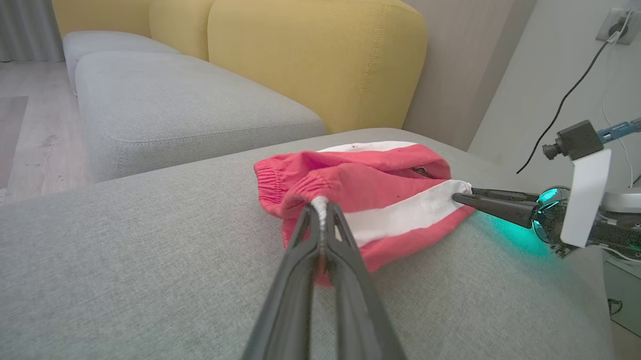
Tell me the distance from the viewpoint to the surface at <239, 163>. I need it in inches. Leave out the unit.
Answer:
13.4
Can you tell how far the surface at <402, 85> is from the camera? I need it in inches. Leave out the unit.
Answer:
31.0
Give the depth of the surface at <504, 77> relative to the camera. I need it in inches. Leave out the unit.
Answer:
35.8
